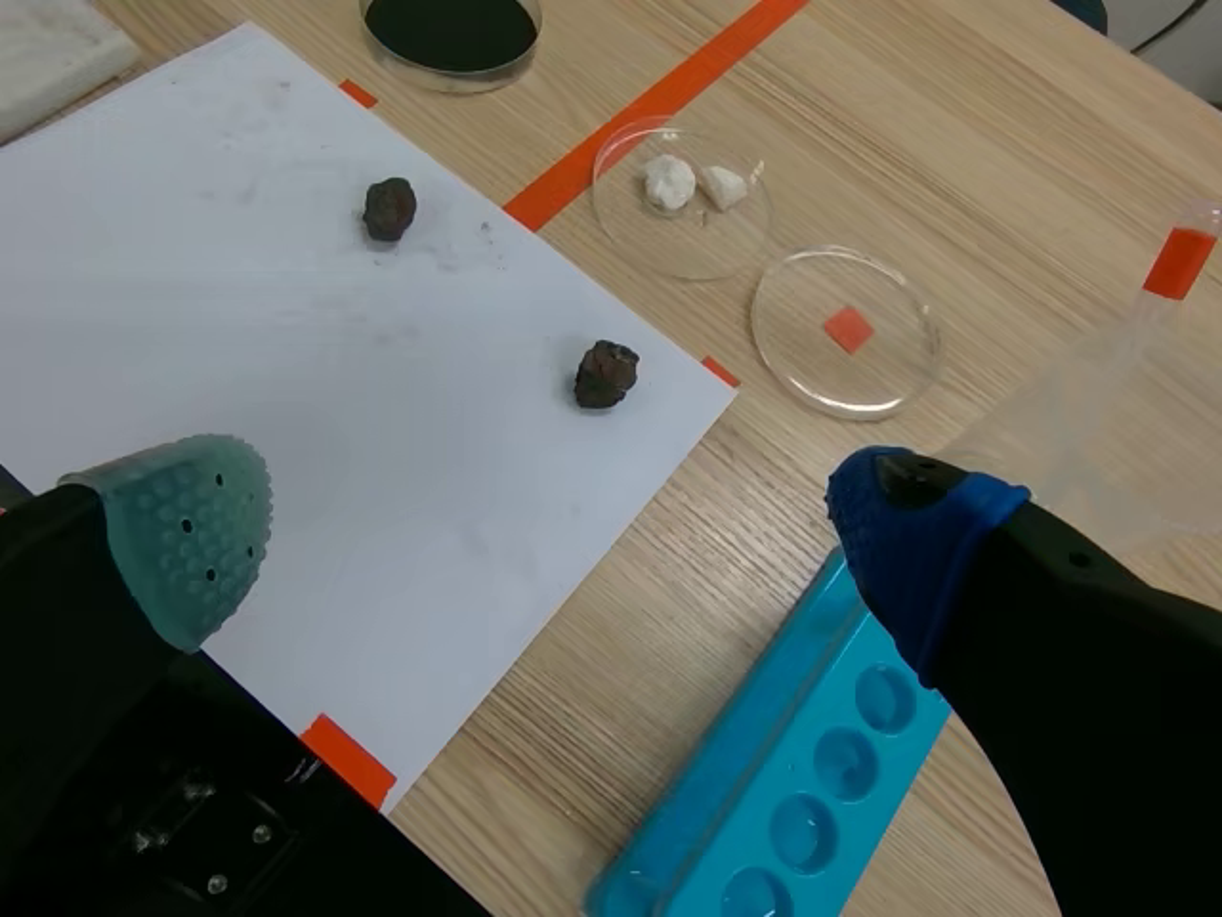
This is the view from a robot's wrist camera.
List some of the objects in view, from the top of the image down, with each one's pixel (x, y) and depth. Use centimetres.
- petri dish with black powder: [459, 46]; 37.0 cm
- white rock: [671, 182]; 34.8 cm
- white rock: [722, 186]; 35.6 cm
- dark brown rock: [390, 205]; 31.1 cm
- clear petri dish: [701, 243]; 35.5 cm
- clear petri dish: [841, 329]; 35.0 cm
- dark brown rock: [608, 371]; 29.8 cm
- white paper sheet: [453, 425]; 29.7 cm
- clear plastic bag: [1119, 436]; 35.6 cm

